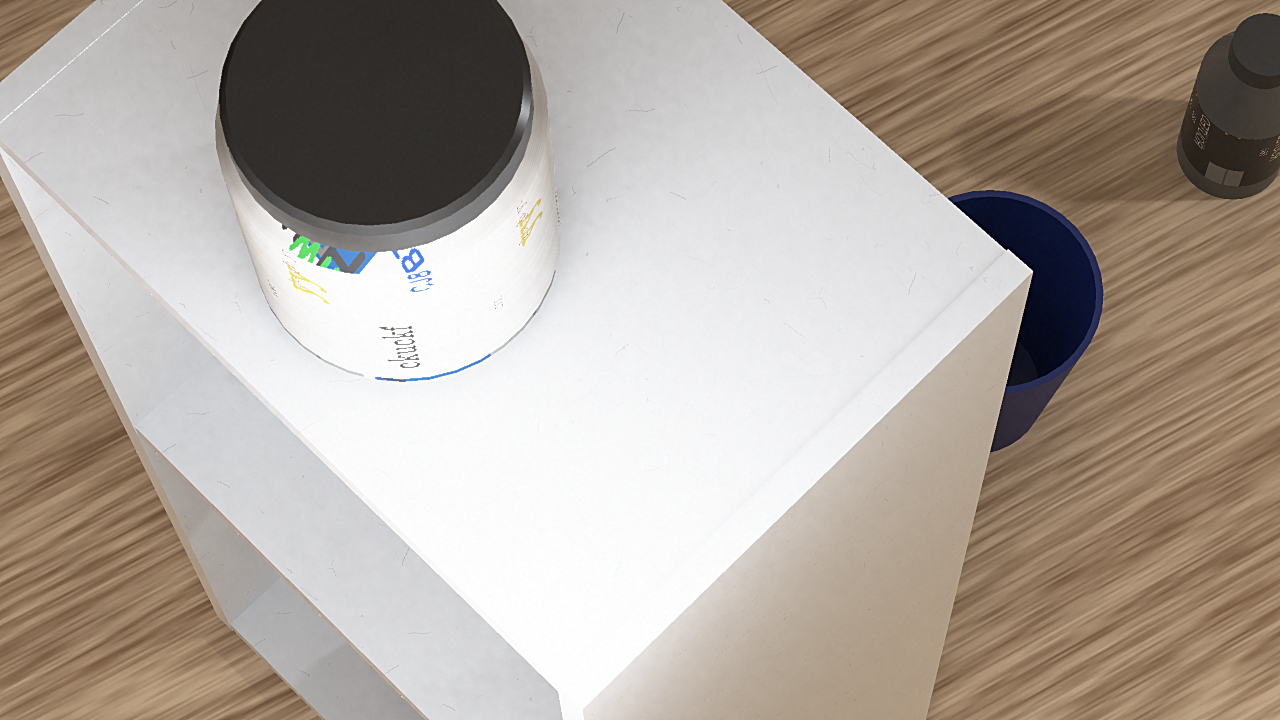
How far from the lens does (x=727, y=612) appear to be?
37.46 inches

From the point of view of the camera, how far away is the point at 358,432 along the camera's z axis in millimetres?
927

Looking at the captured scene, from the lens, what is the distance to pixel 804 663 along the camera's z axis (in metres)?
1.101

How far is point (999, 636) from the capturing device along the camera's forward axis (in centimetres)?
144.3

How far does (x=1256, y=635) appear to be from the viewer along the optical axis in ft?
4.726

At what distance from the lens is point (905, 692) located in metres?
1.313

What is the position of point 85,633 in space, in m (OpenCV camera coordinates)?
(-0.243, 0.120, 1.452)

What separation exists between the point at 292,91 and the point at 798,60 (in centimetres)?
71.6

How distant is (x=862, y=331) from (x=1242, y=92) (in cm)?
54.6

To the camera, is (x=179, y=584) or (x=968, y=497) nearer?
(x=968, y=497)

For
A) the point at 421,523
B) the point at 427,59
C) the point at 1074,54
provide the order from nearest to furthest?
1. the point at 427,59
2. the point at 421,523
3. the point at 1074,54

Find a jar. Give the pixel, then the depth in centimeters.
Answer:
[391, 178], 84.0 centimeters

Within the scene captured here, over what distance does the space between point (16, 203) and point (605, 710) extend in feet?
0.842

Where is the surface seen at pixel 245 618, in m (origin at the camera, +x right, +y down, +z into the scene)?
(-0.172, 0.113, 1.442)

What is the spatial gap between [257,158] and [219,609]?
61.1 cm

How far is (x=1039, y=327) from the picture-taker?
1.461 metres

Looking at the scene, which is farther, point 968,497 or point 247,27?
point 968,497

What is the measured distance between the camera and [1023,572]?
1.453 meters
